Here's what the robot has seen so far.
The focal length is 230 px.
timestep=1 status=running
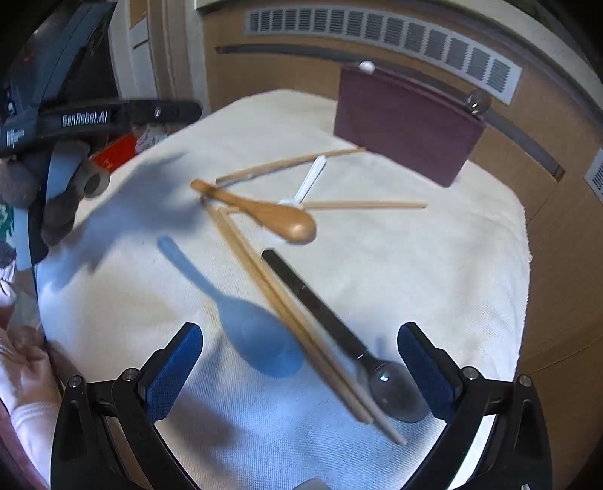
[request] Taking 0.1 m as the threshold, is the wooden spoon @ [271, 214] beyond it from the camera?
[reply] yep
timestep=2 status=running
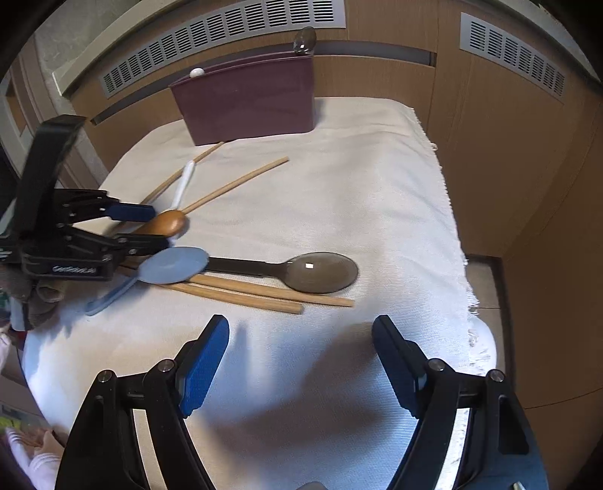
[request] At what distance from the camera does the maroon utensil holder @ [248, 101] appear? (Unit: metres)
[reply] approximately 0.233 m
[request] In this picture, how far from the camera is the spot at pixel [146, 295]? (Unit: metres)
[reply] approximately 0.164 m
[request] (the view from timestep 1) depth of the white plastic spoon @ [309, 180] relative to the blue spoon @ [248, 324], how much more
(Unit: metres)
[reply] approximately 0.086 m
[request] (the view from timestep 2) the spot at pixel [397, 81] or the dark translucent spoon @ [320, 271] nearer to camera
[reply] the dark translucent spoon @ [320, 271]
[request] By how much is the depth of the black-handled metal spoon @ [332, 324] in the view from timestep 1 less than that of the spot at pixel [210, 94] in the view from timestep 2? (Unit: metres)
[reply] 0.070 m
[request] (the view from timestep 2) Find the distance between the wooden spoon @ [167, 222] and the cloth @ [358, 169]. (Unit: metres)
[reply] approximately 0.185 m
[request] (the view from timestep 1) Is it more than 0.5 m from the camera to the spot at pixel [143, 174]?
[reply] nope
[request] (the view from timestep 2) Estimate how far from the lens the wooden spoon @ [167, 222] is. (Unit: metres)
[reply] approximately 0.187 m
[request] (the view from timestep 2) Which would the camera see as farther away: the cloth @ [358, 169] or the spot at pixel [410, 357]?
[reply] the cloth @ [358, 169]
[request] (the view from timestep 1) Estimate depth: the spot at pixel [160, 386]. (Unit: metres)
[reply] approximately 0.063 m
